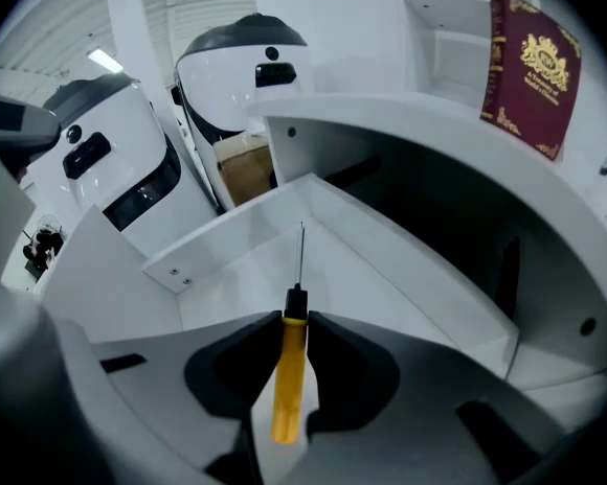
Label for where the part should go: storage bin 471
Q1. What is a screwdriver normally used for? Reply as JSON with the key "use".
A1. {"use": "turning screws to tighten or loosen them"}

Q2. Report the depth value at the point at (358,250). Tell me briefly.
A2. Approximately 22.8cm.

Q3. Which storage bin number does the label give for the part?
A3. The part should go in storage bin 471.

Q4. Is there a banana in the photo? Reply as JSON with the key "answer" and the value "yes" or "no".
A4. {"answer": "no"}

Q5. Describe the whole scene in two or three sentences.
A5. A dark gripper holds a tool with a yellow handle and a thin metal shaft over an open white compartment. A maroon book or booklet with gold decoration is at the upper right. Large white machines with dark tops stand in the background of a bright indoor space.

